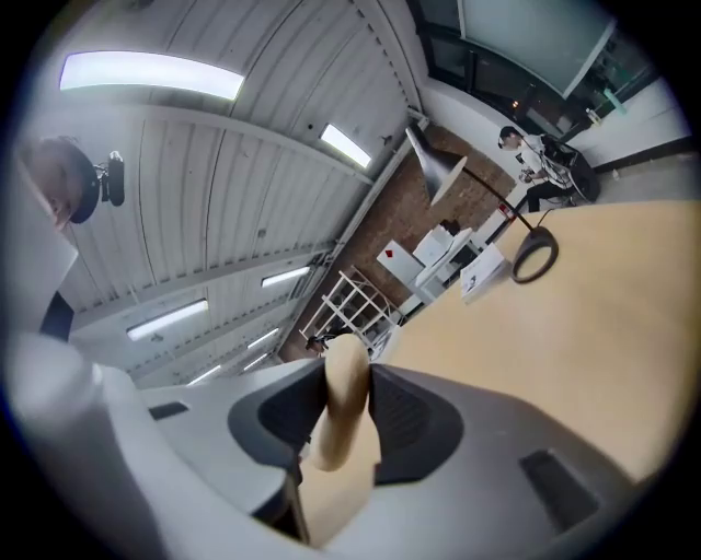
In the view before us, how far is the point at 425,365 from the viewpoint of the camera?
410mm

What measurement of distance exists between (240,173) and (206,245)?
3.371 ft

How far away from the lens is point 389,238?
149.62 inches

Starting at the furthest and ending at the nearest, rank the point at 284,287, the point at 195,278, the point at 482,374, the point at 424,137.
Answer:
the point at 284,287, the point at 195,278, the point at 424,137, the point at 482,374

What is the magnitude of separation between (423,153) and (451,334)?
20.14 inches

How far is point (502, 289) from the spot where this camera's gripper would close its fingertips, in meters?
0.482

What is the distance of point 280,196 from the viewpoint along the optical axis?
84.72 inches

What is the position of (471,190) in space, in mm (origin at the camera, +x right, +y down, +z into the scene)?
(2465, -1759, 2650)

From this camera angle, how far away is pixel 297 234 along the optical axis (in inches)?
124.20

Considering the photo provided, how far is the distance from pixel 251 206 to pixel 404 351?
235.2cm

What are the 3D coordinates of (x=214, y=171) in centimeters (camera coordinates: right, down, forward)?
(-136.0, -107.5, 120.3)

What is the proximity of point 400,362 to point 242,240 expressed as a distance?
2.577 m

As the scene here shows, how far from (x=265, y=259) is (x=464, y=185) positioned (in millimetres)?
4166

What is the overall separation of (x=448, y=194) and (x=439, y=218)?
0.541m

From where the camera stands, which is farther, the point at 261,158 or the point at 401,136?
the point at 401,136

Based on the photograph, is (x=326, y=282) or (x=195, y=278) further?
(x=326, y=282)

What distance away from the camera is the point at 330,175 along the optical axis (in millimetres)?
2543

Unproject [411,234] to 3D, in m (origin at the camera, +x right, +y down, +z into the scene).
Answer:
(1.396, -0.976, 3.522)

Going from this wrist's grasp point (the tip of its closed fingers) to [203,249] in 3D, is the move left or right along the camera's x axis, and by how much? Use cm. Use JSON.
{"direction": "left", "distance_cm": 191.2}

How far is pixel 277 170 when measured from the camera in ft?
5.828

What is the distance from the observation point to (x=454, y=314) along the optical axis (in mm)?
506

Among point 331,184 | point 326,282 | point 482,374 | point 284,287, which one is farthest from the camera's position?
point 326,282

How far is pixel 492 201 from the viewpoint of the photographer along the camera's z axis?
2503mm

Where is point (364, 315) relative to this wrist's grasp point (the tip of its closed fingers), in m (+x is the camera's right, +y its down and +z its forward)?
(0.434, 1.041, 4.562)

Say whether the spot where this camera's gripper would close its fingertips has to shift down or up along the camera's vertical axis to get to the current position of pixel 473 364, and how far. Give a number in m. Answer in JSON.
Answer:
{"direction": "down", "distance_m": 0.123}

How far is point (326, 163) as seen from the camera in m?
2.275

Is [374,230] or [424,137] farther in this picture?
[374,230]
